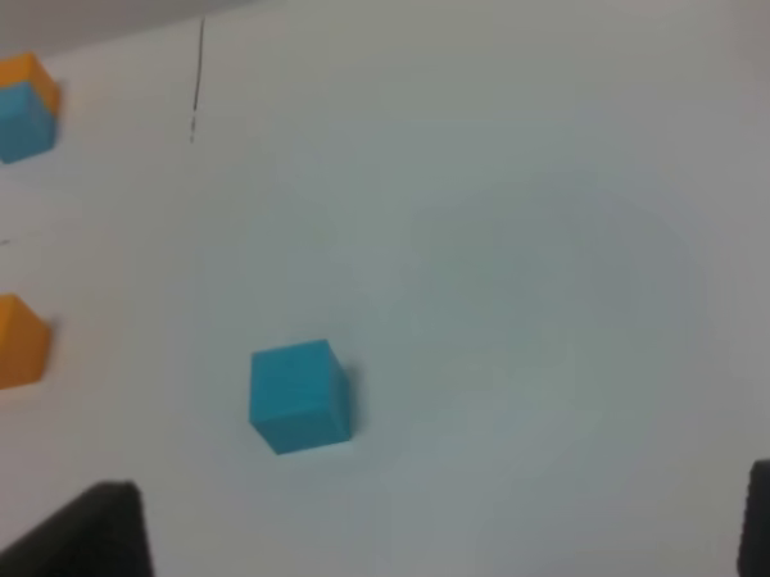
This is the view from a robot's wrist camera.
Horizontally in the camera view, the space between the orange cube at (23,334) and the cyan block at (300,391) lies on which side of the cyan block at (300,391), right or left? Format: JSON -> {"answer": "left"}
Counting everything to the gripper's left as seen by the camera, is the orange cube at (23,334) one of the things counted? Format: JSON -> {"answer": "yes"}
